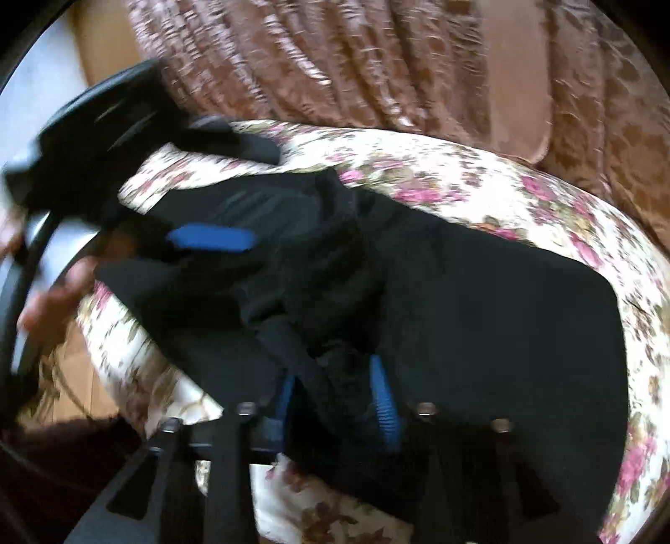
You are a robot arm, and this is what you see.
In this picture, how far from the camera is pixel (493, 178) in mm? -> 305 mm
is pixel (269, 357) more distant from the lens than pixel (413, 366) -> Yes
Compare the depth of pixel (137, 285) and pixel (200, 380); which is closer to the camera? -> Pixel (200, 380)
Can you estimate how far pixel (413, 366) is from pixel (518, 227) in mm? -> 235 mm
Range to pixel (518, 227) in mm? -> 240 mm
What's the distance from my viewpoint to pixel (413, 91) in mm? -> 382 mm
